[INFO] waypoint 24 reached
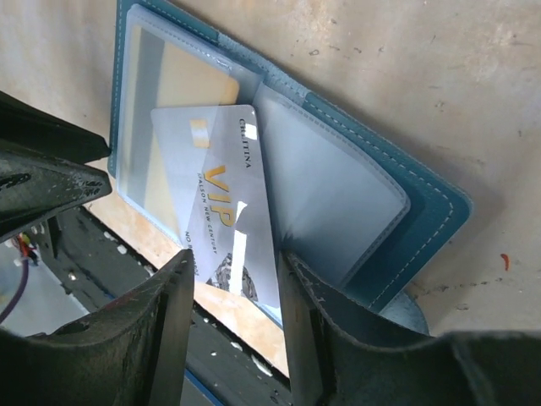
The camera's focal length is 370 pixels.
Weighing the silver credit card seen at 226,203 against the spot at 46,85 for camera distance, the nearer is the silver credit card seen at 226,203.
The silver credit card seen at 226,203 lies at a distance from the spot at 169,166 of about 3.4 centimeters.
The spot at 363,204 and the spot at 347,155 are 1.6 centimeters apart.
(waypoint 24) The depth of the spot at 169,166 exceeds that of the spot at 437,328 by 3.4 centimeters.
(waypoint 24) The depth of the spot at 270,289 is 15.1 centimeters.
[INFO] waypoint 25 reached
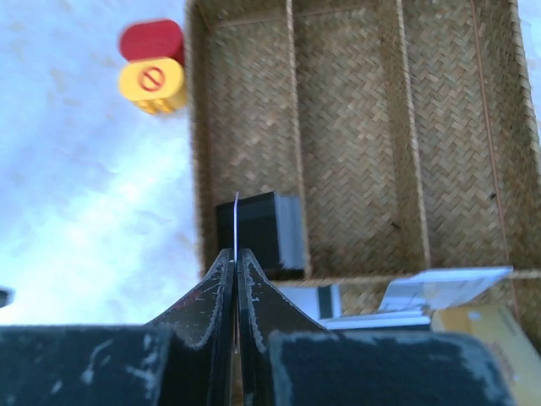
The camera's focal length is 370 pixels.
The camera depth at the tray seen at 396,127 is 31.3 centimeters.
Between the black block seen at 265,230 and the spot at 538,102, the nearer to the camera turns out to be the black block seen at 265,230.
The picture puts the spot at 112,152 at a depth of 37.2 centimeters.
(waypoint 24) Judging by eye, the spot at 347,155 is 11.2 centimeters from the camera.
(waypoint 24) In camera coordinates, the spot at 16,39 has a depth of 24.0 centimeters.
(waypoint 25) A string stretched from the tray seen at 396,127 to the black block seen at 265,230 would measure 14.1 centimeters.
